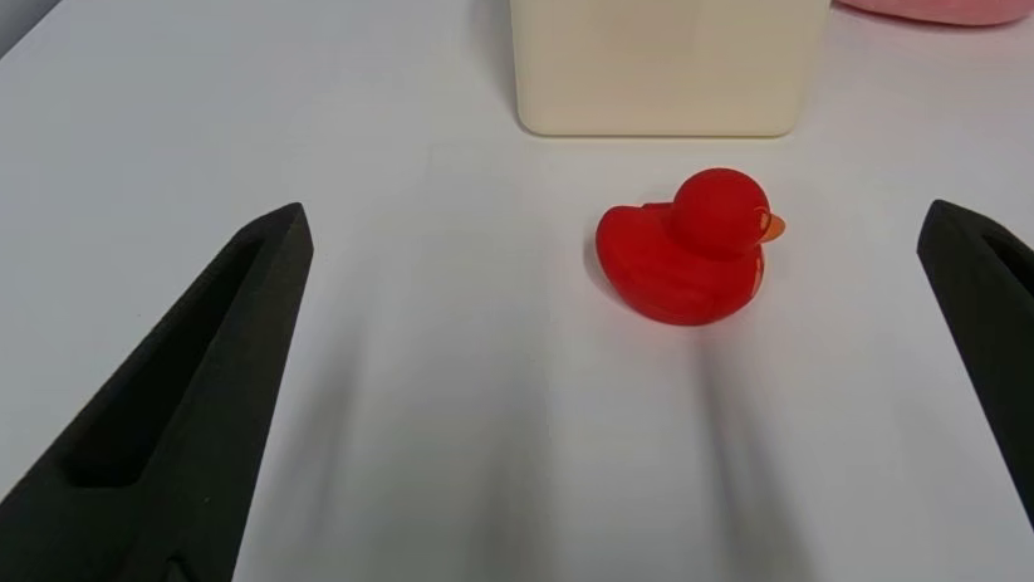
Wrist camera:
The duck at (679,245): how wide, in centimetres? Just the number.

5.3

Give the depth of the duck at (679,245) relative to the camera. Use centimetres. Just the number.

24.4

